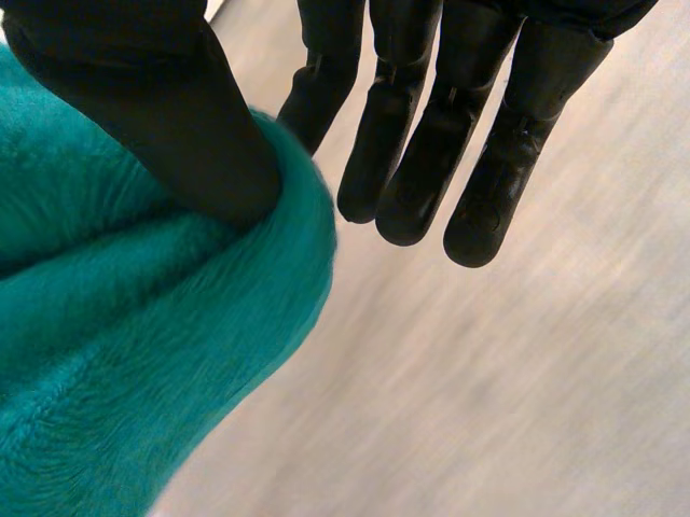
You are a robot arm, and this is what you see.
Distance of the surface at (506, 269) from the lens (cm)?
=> 58 cm from the camera.
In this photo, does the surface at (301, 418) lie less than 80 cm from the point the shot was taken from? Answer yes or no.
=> yes
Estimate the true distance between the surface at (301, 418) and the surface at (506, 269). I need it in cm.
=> Best guess: 35 cm.
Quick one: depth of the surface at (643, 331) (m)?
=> Around 0.51 m.
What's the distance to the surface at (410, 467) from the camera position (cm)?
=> Roughly 54 cm from the viewpoint.
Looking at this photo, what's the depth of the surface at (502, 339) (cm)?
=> 55 cm from the camera.
